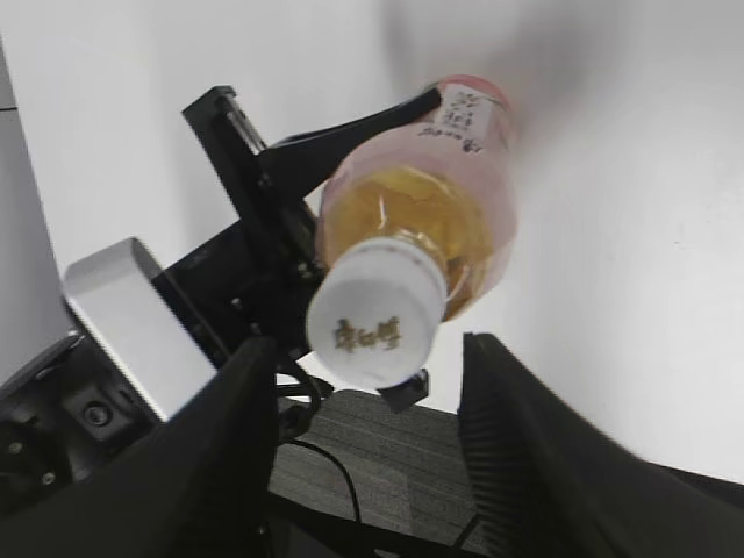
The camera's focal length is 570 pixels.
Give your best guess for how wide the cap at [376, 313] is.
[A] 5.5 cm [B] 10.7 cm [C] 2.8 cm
[C]
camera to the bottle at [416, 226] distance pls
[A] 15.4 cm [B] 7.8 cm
[A]
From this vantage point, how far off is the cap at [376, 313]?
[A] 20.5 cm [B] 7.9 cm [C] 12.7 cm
[C]
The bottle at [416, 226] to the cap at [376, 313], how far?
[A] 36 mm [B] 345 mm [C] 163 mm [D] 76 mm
[A]
